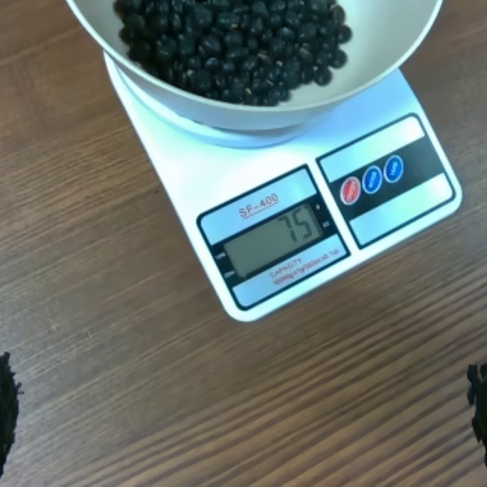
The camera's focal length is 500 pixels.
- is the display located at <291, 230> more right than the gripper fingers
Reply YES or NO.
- YES
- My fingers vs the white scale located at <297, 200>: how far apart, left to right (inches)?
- About 0.9 inches to the right.
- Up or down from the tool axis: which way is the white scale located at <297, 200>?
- It's down in the gripper's frame.
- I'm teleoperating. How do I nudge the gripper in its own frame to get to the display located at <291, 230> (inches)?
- You'd move 0.7 inches to the right, 2.0 inches down and 6.4 inches forward.
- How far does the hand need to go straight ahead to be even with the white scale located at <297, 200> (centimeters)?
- 17.2 centimeters along the approach axis.
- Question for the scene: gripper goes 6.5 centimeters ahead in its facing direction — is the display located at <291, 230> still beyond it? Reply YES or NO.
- YES
